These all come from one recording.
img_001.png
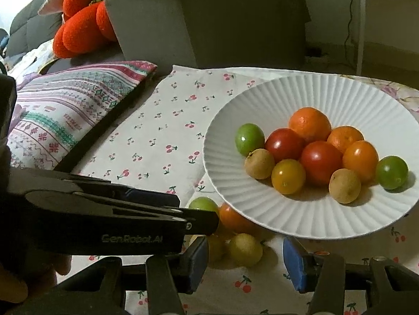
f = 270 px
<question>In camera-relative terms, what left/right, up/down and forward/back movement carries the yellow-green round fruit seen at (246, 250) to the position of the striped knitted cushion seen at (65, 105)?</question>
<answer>28.5 cm left, 17.2 cm up and 13.8 cm forward</answer>
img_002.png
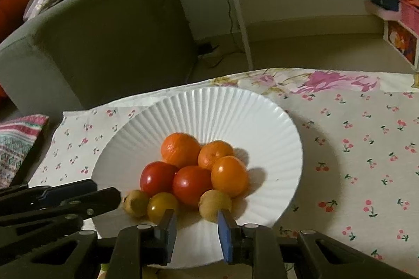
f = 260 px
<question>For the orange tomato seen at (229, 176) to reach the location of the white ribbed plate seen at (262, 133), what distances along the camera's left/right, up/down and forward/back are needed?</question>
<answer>3.9 cm right, 3.9 cm up and 4.1 cm forward</answer>
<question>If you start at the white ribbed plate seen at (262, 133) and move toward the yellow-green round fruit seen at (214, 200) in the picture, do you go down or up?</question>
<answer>down</answer>
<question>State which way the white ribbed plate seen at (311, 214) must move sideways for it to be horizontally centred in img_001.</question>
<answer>left</answer>
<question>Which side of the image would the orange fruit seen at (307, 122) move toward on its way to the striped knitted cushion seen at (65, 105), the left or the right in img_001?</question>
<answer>left</answer>
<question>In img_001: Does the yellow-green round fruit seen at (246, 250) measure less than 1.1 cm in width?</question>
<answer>no</answer>
